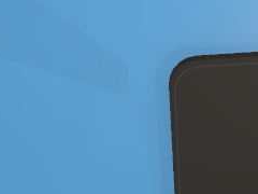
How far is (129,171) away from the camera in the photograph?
17.9 cm

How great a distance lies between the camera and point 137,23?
15.7 cm

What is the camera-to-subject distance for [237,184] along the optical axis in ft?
0.558

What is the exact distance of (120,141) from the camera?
0.174 meters

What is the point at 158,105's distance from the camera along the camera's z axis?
16.8cm

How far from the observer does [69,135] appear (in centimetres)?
17.4

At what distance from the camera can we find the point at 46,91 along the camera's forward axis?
16.7cm
